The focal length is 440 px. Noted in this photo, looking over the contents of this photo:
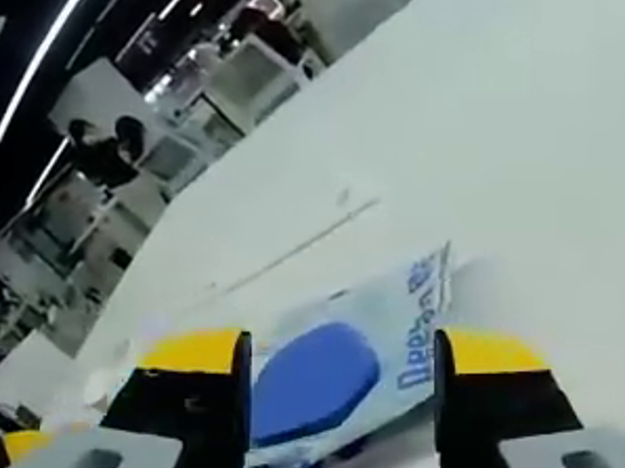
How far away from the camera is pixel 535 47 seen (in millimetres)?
334

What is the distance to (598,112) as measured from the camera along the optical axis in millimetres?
230

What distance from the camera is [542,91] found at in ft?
0.957

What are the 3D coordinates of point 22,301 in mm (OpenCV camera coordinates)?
(-3550, 1038, 4633)

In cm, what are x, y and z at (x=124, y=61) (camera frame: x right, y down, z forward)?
(-164.3, -140.1, 337.5)

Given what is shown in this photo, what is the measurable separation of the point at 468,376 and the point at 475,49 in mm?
434

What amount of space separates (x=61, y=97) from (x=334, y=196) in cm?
582.0

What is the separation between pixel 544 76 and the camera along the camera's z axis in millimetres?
299

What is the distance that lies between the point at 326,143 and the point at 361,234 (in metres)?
0.249

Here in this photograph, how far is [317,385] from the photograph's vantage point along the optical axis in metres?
0.245

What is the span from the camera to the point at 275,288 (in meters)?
0.409

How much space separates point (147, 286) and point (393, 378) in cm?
65.7

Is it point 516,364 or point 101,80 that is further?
point 101,80

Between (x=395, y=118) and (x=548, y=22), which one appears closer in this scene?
(x=548, y=22)

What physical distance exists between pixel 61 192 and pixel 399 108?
535.3 cm

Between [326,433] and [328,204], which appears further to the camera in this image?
[328,204]

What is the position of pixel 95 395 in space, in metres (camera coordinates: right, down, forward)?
(-0.164, 0.133, 0.299)

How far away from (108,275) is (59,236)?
33.68 inches

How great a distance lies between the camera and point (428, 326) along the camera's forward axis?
0.203m

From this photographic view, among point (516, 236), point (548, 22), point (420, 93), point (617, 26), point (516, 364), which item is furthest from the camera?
point (420, 93)

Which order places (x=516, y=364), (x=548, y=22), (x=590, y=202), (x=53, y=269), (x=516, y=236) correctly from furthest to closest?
(x=53, y=269)
(x=548, y=22)
(x=516, y=236)
(x=590, y=202)
(x=516, y=364)

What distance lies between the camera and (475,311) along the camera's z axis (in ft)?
0.728

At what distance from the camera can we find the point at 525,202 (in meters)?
0.241
